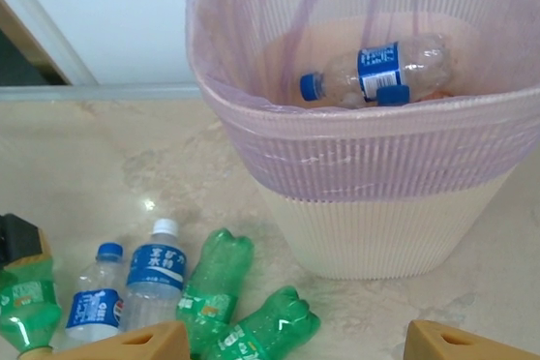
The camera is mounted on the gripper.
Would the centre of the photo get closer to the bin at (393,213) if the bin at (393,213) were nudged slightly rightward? no
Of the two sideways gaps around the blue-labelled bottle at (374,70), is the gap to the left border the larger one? yes
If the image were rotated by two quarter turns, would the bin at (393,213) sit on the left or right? left
